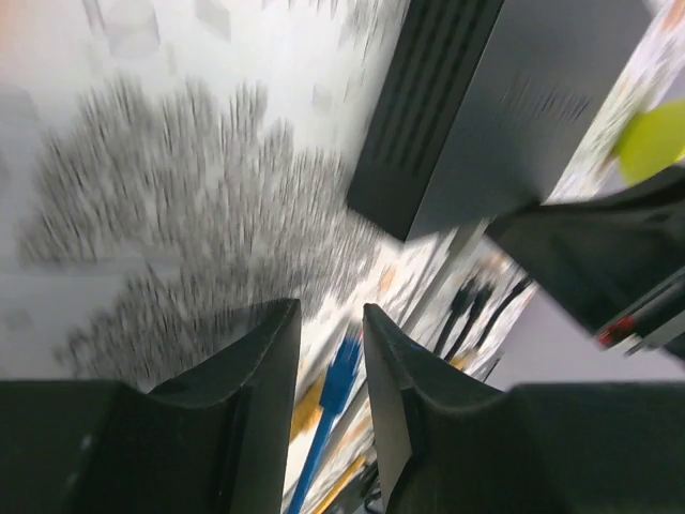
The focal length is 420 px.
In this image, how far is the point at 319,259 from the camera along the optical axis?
14.8 centimetres

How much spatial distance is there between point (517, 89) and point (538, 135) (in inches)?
1.90

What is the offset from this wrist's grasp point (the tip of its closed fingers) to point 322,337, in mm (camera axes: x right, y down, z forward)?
(-4, 16, 35)

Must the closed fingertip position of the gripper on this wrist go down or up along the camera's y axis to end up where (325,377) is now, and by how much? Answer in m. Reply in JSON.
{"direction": "down", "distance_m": 0.039}

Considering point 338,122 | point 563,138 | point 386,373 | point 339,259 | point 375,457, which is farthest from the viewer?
point 375,457

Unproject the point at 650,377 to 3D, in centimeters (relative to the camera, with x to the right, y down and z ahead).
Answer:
(46.2, 17.0, 60.6)

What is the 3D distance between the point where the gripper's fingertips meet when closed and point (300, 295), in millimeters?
12

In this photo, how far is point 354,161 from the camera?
0.432 ft

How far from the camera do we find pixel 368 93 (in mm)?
119

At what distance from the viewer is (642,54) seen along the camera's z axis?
0.325 metres

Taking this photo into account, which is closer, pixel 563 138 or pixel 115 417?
pixel 115 417

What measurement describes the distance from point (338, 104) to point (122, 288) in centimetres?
7.1

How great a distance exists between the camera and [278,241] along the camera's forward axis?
0.413 ft

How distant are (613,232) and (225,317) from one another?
189 mm

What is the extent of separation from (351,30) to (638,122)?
0.476 metres

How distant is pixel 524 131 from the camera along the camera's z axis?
0.152 metres

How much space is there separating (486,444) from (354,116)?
101 millimetres

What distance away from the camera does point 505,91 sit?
12.1cm

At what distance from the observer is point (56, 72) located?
6.4cm

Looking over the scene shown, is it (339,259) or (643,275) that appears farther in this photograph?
(643,275)

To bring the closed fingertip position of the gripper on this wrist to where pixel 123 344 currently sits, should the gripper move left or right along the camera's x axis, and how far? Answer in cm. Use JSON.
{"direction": "left", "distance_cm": 5.1}

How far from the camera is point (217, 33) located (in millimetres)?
79

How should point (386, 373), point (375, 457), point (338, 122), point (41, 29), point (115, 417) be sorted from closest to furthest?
point (115, 417) < point (41, 29) < point (386, 373) < point (338, 122) < point (375, 457)

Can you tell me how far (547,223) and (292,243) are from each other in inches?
5.75

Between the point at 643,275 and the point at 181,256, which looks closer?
the point at 181,256

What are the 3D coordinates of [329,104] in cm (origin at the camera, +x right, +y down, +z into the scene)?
(-0.1, -4.1, 11.0)

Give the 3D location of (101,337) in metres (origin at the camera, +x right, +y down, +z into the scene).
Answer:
(-0.055, 0.018, 0.098)
